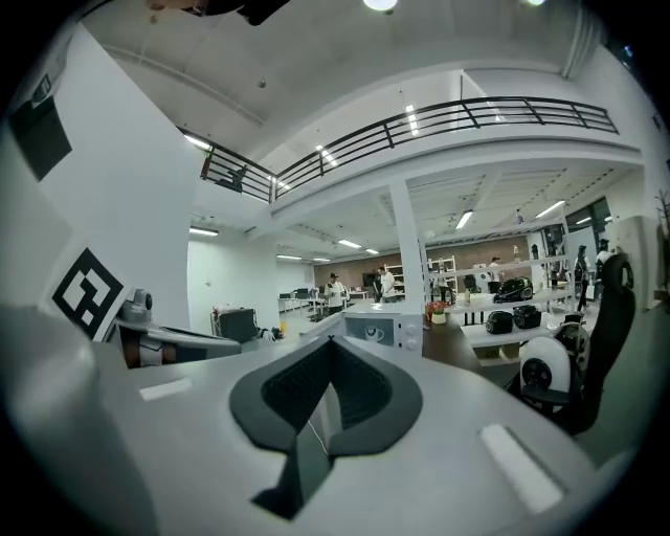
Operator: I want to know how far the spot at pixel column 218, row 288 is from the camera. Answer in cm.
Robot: 297.6 cm
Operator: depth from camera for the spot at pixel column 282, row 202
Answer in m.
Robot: 2.667 m
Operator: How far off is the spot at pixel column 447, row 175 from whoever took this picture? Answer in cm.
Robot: 151.5 cm
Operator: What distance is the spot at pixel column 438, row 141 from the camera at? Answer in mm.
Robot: 1355 mm
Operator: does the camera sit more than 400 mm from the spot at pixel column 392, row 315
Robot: Yes
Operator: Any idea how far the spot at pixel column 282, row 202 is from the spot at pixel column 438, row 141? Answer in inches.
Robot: 99.2 in
